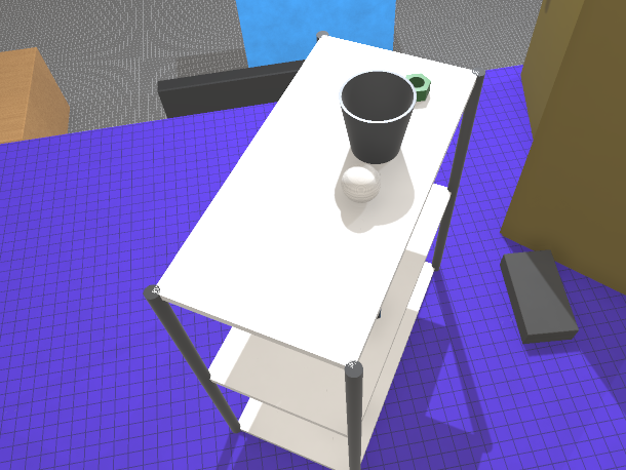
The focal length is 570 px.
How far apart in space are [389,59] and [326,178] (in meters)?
0.219

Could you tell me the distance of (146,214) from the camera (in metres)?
1.262

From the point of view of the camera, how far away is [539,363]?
1.010 metres

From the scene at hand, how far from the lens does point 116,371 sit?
1.056m

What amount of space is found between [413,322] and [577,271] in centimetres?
35.1

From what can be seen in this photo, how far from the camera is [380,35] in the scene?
2144 millimetres

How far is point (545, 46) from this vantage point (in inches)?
48.94

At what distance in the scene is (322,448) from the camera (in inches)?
37.02

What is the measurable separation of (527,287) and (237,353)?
1.882 ft

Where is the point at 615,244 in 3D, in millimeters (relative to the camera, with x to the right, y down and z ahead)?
(539, 17, 1002)

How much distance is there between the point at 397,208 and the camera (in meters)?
0.624

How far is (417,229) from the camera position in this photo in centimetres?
89.4

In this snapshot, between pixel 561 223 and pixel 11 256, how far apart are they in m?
1.108

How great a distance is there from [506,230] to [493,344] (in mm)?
248

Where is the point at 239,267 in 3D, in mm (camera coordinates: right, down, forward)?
(-76, 34, 594)

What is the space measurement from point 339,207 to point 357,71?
0.737 ft

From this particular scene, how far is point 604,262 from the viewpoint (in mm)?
1048

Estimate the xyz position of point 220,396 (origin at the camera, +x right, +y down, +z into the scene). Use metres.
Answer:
(-0.136, 0.237, 0.833)
